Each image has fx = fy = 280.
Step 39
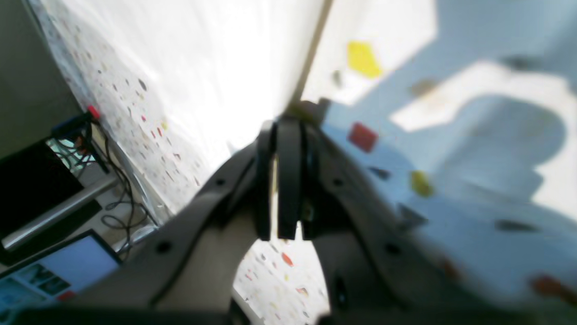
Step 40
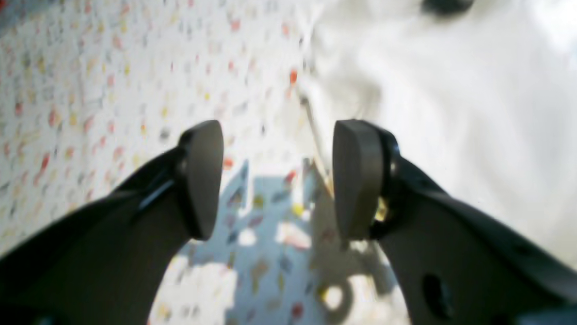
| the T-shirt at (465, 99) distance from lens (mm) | 240 |
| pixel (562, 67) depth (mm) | 229 |
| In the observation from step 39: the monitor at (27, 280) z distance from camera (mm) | 746 |
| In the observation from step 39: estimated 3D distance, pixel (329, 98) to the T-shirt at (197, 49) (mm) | 86 |
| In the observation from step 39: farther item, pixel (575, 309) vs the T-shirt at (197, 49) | T-shirt at (197, 49) |
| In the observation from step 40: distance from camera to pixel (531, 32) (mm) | 242 |
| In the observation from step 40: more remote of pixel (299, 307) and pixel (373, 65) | pixel (373, 65) |
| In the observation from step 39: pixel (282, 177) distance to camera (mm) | 91 |
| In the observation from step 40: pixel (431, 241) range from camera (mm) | 70 |
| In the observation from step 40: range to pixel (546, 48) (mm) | 236 |
